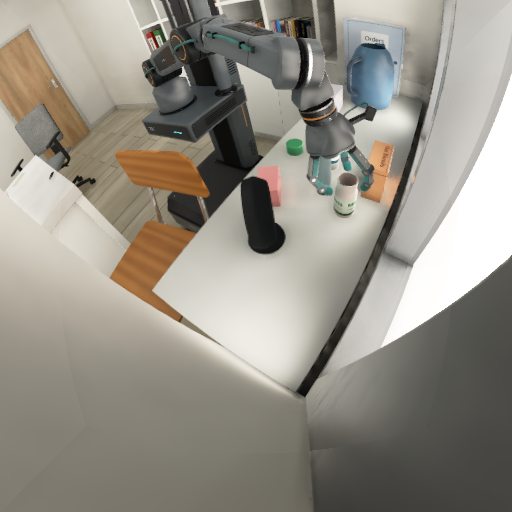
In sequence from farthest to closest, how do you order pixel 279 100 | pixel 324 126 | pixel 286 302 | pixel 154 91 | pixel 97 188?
pixel 97 188 → pixel 279 100 → pixel 154 91 → pixel 286 302 → pixel 324 126

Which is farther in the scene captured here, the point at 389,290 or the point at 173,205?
the point at 173,205

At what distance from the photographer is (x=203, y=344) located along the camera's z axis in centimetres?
26.9

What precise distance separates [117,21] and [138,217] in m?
2.293

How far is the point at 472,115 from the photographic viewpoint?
7.71 inches

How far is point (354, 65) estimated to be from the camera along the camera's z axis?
62.7 centimetres

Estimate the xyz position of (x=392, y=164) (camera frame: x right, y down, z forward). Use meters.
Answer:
(0.379, -0.254, 0.595)

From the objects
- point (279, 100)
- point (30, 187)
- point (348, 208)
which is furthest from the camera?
point (279, 100)

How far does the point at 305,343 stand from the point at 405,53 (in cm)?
108.7

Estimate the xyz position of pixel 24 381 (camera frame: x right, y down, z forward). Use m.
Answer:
(-0.032, 0.018, 0.021)

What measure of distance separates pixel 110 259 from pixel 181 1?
116.7 centimetres

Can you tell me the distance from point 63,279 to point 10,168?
13.104 feet

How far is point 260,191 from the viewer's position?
41.3cm

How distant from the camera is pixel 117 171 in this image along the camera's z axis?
80.21 inches

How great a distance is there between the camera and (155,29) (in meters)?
1.358

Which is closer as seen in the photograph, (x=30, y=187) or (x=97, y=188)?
(x=30, y=187)

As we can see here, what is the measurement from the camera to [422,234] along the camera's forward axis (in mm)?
421

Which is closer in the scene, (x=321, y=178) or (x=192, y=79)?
(x=321, y=178)

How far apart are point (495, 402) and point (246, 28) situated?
18.86 inches

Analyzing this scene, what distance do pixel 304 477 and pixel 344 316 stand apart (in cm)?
52.9

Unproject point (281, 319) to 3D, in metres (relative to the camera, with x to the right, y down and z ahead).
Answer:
(0.047, 0.118, 0.456)

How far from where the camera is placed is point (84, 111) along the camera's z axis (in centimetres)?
267.5

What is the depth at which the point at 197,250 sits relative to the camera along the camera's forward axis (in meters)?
0.569
